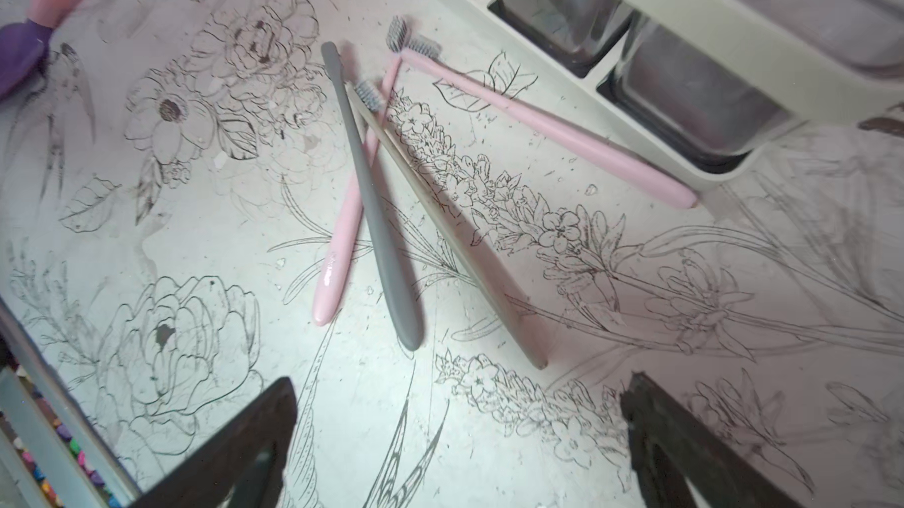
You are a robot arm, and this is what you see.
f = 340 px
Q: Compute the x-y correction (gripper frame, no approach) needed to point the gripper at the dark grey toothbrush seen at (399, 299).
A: left: 3.4 centimetres; down: 3.9 centimetres
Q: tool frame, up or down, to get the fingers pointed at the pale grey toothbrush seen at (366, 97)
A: up
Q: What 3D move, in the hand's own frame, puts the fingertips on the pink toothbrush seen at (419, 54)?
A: left: 2.7 centimetres; up: 7.3 centimetres; forward: 16.4 centimetres
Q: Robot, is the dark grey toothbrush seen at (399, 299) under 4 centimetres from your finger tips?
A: no
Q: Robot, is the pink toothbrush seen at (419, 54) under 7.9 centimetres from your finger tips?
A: no
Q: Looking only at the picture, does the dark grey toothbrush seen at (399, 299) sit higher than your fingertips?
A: yes
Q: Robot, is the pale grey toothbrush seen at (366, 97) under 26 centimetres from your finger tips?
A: yes
